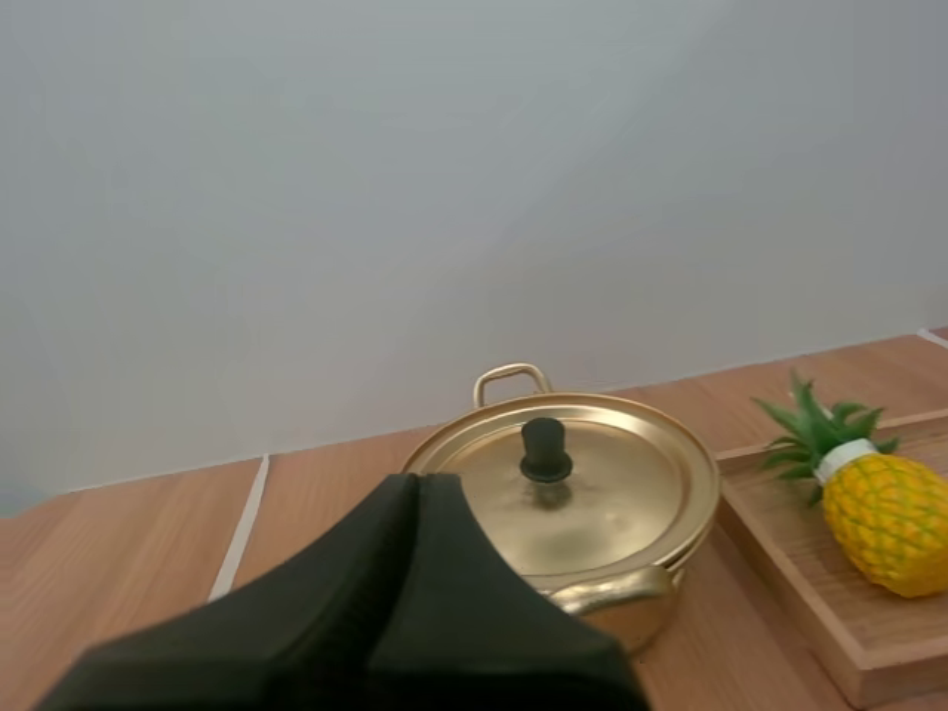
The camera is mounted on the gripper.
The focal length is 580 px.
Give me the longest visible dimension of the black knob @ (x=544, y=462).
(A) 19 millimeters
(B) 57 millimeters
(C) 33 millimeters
C
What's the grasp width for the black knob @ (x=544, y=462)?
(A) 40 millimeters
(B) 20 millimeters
B
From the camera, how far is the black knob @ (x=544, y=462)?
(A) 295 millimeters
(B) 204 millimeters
A
